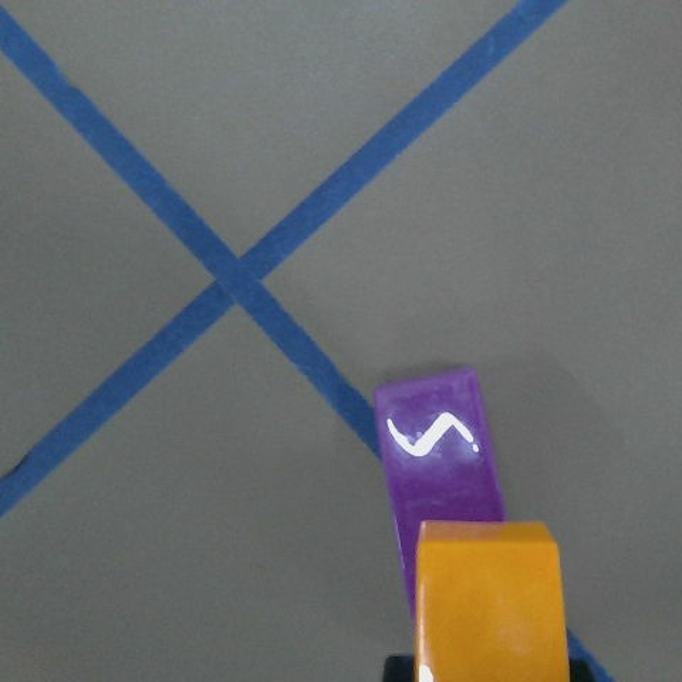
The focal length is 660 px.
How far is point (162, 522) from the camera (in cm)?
21.2
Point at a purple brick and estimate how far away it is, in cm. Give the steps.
Pixel: (429, 418)
Opposite edges: (392, 499), (496, 478)
Size in pixels = √((496 - 392)² + (499 - 478)²) = 106 px
Real size ≈ 3.0 cm
Distance = focal length × real size / size in pixels = 660 × 3.0 / 106 = 18.7 cm
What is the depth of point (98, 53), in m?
0.208
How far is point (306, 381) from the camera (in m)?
0.211
